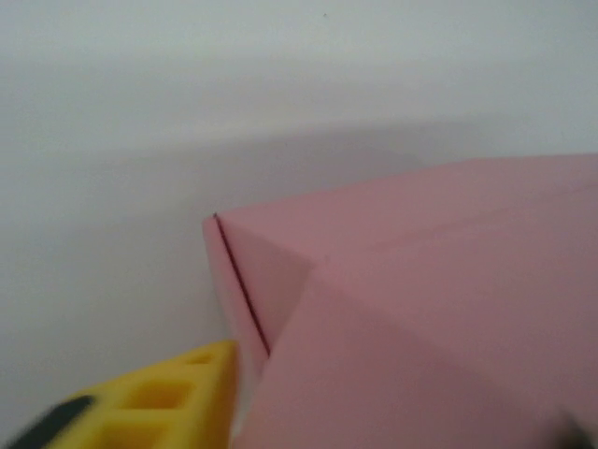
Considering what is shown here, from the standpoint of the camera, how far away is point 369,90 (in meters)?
0.246

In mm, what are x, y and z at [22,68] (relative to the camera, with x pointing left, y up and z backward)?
(143, 82, -190)

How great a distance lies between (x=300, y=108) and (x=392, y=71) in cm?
8.3

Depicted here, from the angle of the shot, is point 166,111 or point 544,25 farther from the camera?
point 544,25

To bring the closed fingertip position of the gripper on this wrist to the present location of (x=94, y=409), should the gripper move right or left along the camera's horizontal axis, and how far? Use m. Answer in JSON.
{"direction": "left", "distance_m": 0.035}

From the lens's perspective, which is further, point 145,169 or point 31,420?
point 145,169

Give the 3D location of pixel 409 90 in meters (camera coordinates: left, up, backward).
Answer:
(-0.080, 0.094, -0.255)

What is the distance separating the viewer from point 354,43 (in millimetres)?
260

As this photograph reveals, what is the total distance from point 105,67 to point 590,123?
0.355 m

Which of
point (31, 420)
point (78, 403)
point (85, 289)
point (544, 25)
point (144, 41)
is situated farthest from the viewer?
point (544, 25)

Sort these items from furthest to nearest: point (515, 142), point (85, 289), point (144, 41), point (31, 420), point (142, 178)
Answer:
1. point (515, 142)
2. point (144, 41)
3. point (142, 178)
4. point (85, 289)
5. point (31, 420)

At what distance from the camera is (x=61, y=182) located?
17.3 cm

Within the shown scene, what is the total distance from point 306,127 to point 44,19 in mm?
160

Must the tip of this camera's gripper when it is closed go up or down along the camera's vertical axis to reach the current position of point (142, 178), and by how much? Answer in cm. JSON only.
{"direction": "up", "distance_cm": 5.8}

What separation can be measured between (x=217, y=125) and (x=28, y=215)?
101 mm

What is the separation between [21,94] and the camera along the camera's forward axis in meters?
0.185

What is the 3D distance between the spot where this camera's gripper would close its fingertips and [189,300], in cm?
8.9

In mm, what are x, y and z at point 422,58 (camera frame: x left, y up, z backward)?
(-95, 124, -272)

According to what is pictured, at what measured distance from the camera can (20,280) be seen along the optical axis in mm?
153

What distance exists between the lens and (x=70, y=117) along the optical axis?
0.187 metres

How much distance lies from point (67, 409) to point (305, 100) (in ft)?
0.671

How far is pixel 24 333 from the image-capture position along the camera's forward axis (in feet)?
0.480

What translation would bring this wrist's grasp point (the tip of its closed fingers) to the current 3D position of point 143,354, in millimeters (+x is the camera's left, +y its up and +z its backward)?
(66, -20, -61)

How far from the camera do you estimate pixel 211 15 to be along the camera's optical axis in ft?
0.779

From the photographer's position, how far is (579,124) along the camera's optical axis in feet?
0.943

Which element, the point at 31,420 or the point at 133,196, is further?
the point at 133,196

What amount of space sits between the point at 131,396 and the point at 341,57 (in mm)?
244
